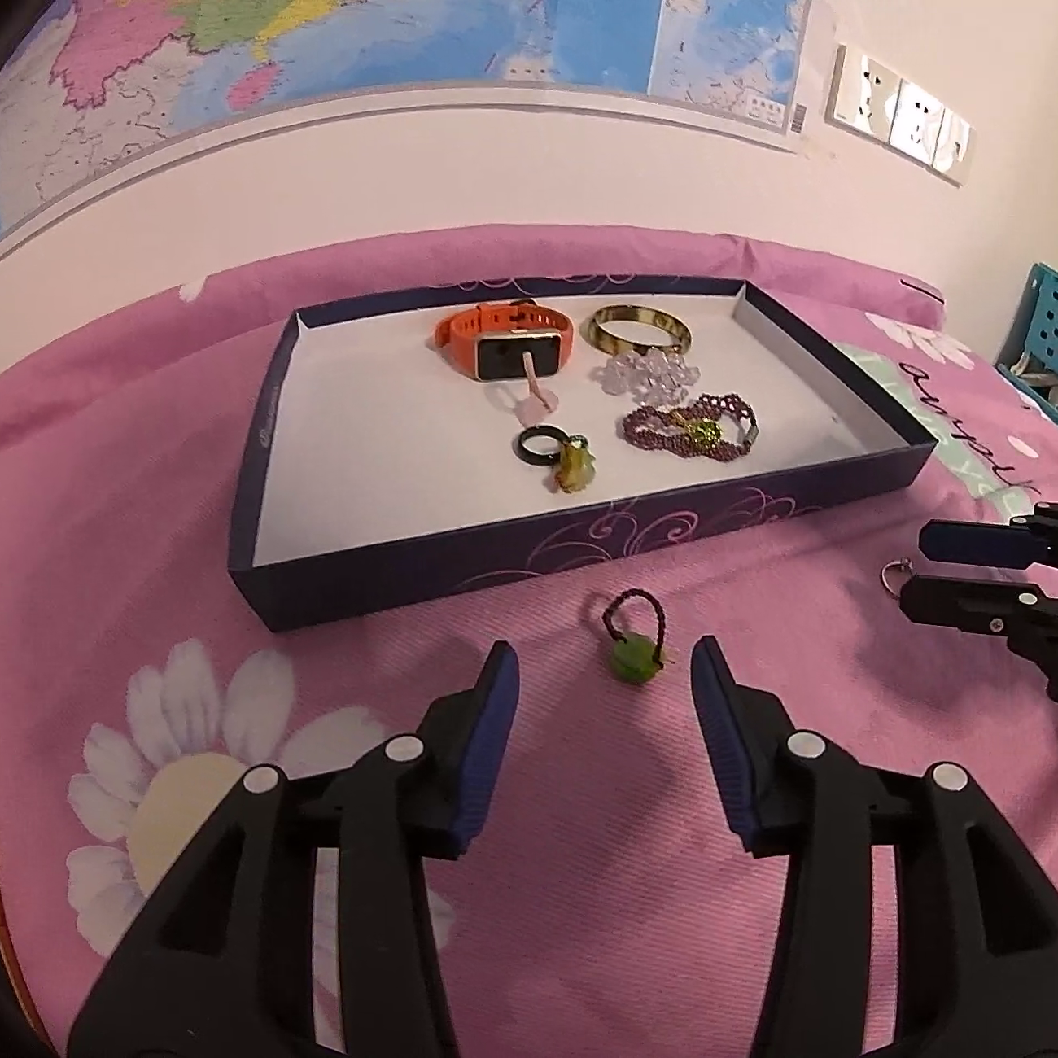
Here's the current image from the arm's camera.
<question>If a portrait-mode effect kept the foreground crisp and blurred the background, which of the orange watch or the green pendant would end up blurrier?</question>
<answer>the orange watch</answer>
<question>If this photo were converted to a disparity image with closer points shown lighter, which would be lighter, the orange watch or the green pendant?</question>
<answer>the green pendant</answer>
